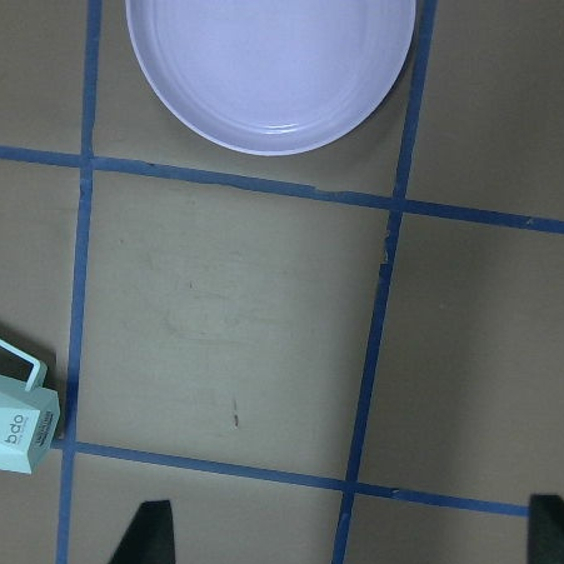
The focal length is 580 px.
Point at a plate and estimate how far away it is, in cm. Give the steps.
Pixel: (264, 75)
Edges: (146, 77), (395, 77)
Span in the image = 395 - 146 = 249 px
Physical span ≈ 17.4 cm
Depth = focal length × physical span / span in the image = 580 × 17.4 / 249 = 40.5 cm
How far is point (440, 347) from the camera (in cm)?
46.7
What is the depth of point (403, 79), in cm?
42.7
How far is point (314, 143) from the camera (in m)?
0.416
